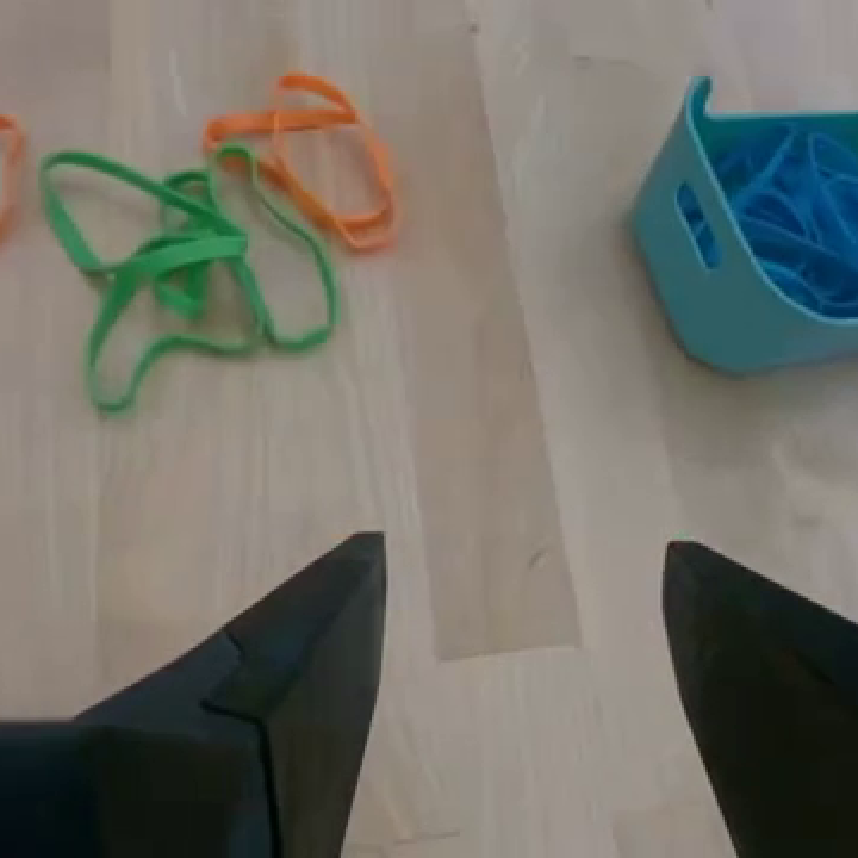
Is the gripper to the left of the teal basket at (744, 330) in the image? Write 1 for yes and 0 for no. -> 1
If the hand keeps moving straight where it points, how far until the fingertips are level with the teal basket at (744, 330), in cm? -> 16.2
